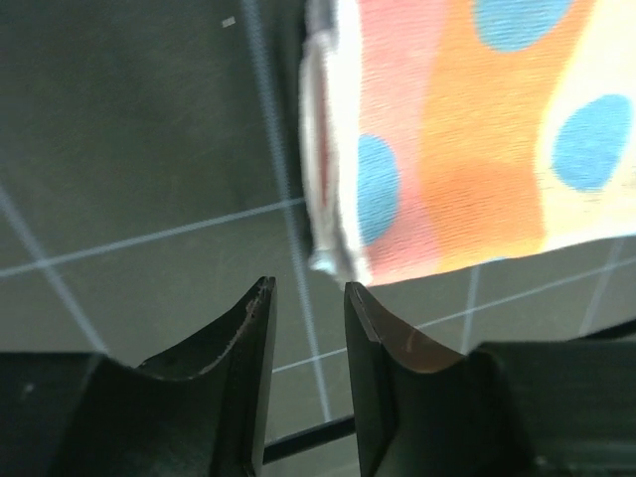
Tell me the distance between the camera and the point at (112, 196).
A. 9.7 in B. 25.0 in C. 15.6 in D. 6.0 in
D

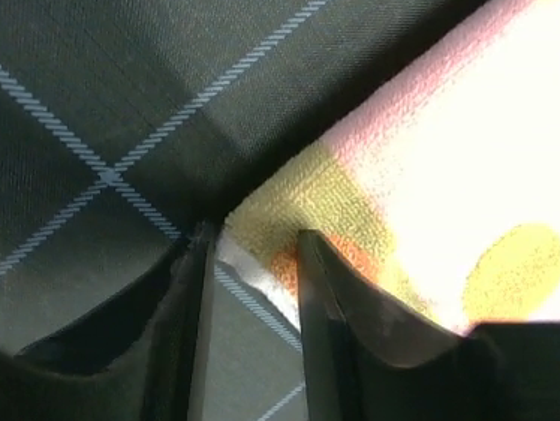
Tell me the distance between the camera and the point at (512, 2).
A. 5.7 in B. 3.5 in
A

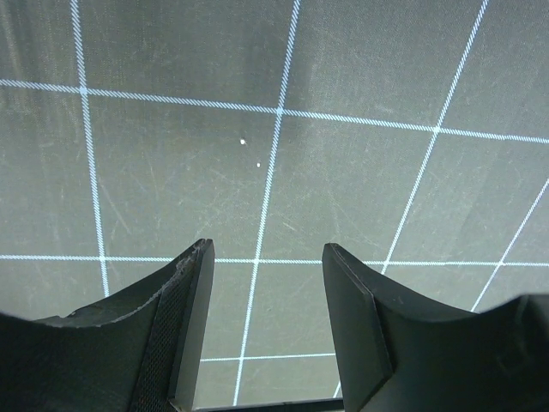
Tell me the distance between the camera and the point at (223, 191).
A. 53.3 in B. 15.5 in C. 28.8 in D. 8.4 in
D

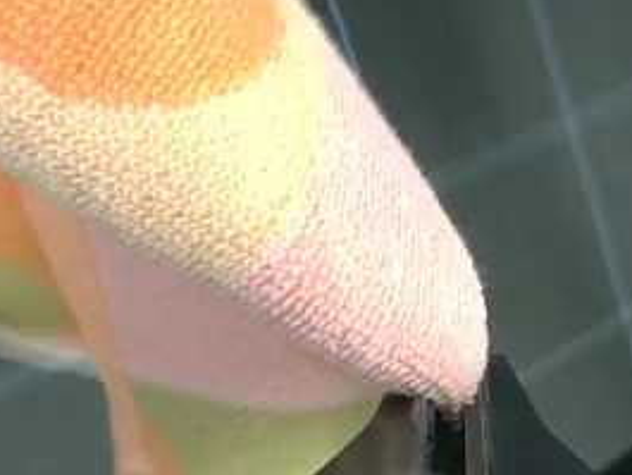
Tell me the distance between the camera and the point at (580, 232).
A. 32.1 in B. 10.7 in C. 6.2 in D. 18.5 in
D

